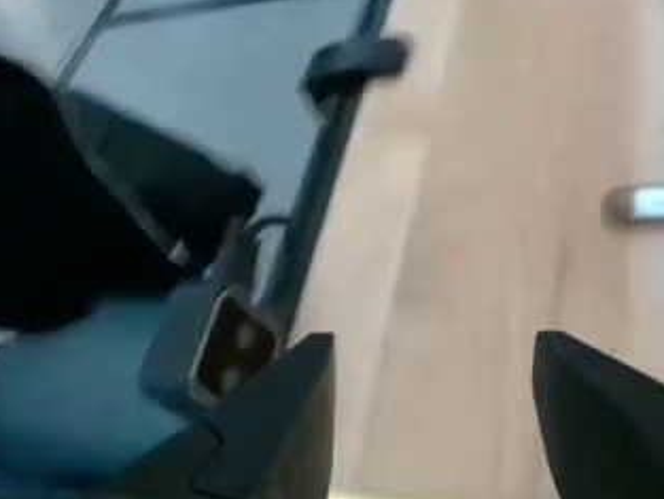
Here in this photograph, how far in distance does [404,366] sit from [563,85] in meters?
0.153

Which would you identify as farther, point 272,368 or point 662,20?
point 662,20

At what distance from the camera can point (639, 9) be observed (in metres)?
0.321

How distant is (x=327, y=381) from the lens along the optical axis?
90 millimetres

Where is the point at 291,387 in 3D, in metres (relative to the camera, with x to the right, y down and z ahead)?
(-0.005, 0.016, 0.083)

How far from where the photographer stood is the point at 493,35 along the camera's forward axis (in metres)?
0.350

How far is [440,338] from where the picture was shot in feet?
0.872

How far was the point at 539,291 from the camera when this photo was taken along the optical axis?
260mm

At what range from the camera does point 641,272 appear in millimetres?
248

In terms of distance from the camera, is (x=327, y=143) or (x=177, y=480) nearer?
(x=177, y=480)

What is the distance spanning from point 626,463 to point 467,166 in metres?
0.245

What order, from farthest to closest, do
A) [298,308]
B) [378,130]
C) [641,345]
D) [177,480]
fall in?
1. [378,130]
2. [298,308]
3. [641,345]
4. [177,480]

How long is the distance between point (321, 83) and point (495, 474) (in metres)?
0.230

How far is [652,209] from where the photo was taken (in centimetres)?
25.6

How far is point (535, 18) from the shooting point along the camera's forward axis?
34.5cm

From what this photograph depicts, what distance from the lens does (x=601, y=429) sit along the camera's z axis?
0.079m

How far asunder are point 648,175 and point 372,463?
0.517 feet

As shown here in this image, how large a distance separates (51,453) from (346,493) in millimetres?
161

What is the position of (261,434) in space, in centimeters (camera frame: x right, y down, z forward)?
(-0.7, 1.9, 7.0)

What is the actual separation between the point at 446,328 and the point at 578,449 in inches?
7.15

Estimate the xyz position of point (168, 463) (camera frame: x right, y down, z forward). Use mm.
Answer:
(-15, 20, 65)

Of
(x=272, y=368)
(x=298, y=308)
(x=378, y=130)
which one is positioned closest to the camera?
(x=272, y=368)

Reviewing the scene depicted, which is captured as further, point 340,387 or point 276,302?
point 276,302
